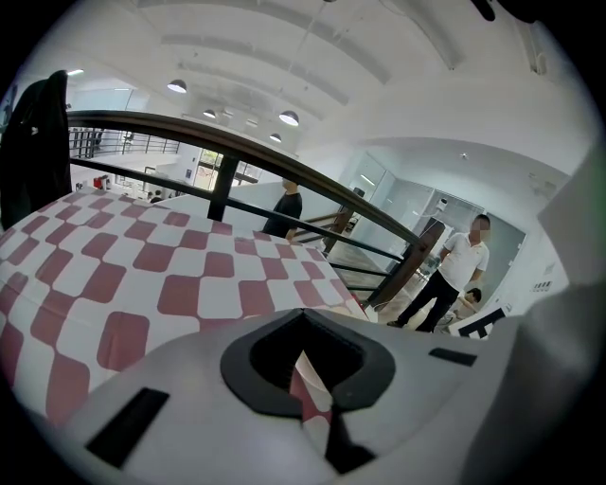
d_depth(the point at (407, 290), the point at (251, 259)): 2.608 metres.
the point at (172, 201) z-depth: 1.549 metres.
camera depth of the point at (253, 206): 0.549 metres.
point-to-point distance the point at (253, 206)–the point at (407, 290): 3.937 metres.
distance between the point at (174, 306) and the point at (172, 201): 2.223 metres.
depth to the point at (280, 138): 5.274 metres.
the point at (423, 234) z-depth: 1.136 metres.
